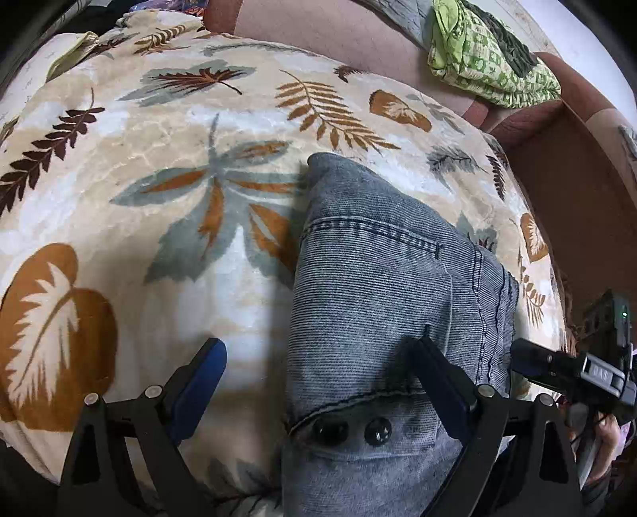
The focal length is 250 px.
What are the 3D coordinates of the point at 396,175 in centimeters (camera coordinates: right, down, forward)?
(8.2, -10.2, 23.1)

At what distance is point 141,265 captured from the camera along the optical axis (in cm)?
11.2

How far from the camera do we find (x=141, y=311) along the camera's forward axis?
0.342 feet

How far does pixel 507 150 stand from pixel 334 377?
0.89 meters

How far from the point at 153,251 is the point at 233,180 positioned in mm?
74

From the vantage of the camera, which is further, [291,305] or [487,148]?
[487,148]

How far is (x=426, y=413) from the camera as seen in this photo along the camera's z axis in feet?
0.32

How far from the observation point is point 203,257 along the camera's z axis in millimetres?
130

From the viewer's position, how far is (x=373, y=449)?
8.6 cm

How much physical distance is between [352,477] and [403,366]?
59 mm

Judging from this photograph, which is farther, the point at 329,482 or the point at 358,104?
the point at 358,104

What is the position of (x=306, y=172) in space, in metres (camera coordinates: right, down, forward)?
(-0.009, -0.081, 0.185)

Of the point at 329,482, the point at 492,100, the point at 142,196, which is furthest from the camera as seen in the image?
the point at 492,100

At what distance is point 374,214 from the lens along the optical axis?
0.12m

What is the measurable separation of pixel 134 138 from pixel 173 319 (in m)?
0.16

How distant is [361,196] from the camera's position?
12.7cm

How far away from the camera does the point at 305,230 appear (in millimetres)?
124
